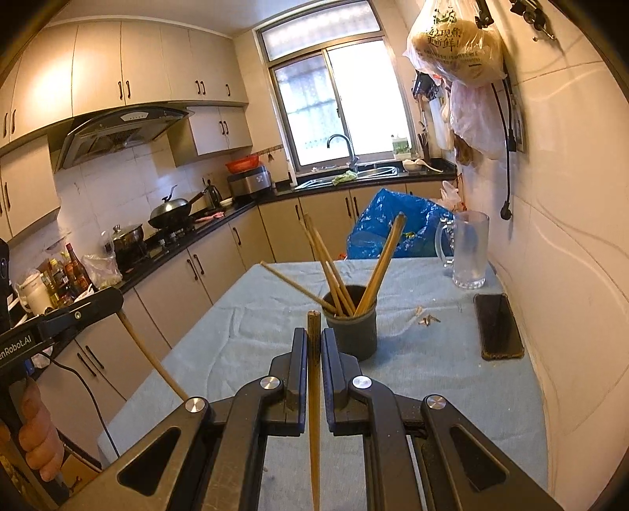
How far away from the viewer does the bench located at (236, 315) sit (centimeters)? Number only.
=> 55.8
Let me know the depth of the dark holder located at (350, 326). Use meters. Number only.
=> 0.326
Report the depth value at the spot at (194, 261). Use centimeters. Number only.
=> 124.9
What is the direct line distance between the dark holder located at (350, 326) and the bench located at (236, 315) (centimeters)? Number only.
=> 33.0
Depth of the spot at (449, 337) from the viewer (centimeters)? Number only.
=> 35.1
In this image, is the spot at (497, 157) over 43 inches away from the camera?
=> No.
